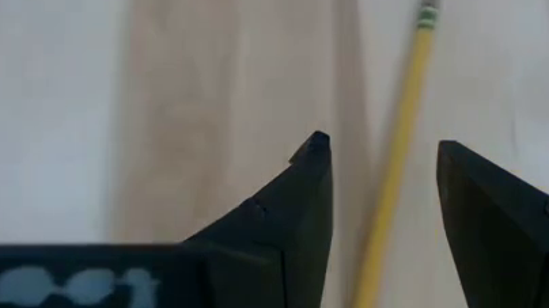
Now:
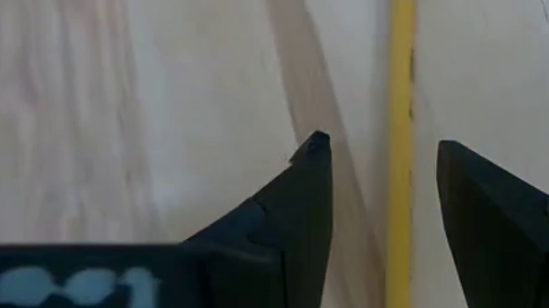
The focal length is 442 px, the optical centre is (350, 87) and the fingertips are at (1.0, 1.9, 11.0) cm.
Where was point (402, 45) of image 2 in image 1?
[416, 68]
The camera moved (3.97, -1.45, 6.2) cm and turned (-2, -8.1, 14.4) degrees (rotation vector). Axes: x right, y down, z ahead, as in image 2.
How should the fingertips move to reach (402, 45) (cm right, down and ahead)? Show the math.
Match in image 1: (416, 68)
Lens distortion: small
Without the rotation = (416, 68) rotated by (2, 8.1, -14.4) degrees = (472, 27)
Shift in x = 472 − 402 = 70 px
Pixels from centre = 472 − 350 = 122 px
Depth = (focal length × move right − pixels from centre × move ahead) ÷ shift = (442 × 3.97 − 122 × 6.2) ÷ 70 = (1754.74 − 756.4) ÷ 70 = 998.34 ÷ 70 = 14.3 cm
Right of the camera = (x − centre x) × depth ÷ focal length = (402 − 350) × 14.3 ÷ 442 = 1.7 cm
Down from the camera = (y − centre y) × depth ÷ focal length = (45 − 87) × 14.3 ÷ 442 = -1.4 cm
Offset = (right, down, depth) − fingertips = (1.7, -1.4, 14.3) − (1.0, 1.9, 11.0) = (0.7, -3.3, 3.3) cm
Between the fingers? no
